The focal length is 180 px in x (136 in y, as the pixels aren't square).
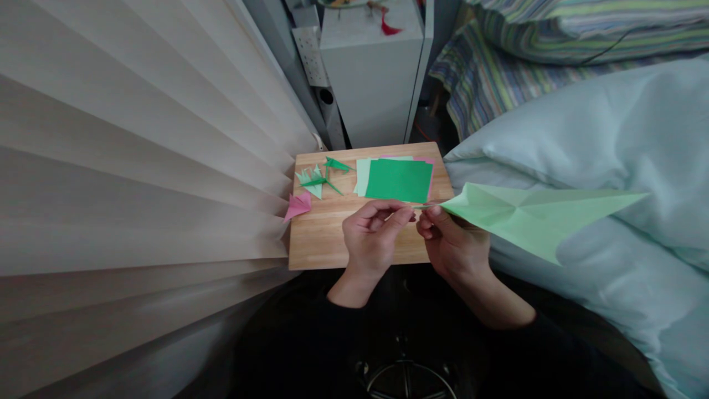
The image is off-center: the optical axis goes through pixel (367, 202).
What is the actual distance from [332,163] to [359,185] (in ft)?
0.338

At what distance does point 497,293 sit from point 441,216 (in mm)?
116

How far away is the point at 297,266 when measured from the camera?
387mm

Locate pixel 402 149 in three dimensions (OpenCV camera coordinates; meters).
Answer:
(0.097, -0.193, 0.485)

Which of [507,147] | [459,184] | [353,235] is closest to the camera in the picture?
[353,235]

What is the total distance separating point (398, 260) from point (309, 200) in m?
0.282

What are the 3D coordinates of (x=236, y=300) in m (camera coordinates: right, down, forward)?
(-0.199, 0.198, 0.266)

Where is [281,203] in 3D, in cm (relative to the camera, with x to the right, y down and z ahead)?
(-22.0, 0.7, 44.6)

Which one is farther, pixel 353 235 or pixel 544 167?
pixel 544 167

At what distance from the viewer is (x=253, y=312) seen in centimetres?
31.5

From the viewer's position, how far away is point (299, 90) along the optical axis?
0.583 meters

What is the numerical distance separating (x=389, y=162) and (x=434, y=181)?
134 mm

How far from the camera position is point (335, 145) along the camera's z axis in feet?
2.810

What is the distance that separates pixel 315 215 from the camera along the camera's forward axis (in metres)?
0.433

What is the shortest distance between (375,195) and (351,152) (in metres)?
0.184

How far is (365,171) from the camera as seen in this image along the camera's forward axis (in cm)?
46.3

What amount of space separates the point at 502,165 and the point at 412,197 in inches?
8.09

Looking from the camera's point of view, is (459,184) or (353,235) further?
(459,184)

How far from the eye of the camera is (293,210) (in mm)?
416

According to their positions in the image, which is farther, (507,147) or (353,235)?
(507,147)

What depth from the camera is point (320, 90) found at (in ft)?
2.111

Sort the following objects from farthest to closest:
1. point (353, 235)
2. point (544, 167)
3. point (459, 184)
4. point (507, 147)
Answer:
point (459, 184)
point (507, 147)
point (544, 167)
point (353, 235)

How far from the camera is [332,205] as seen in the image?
440 mm
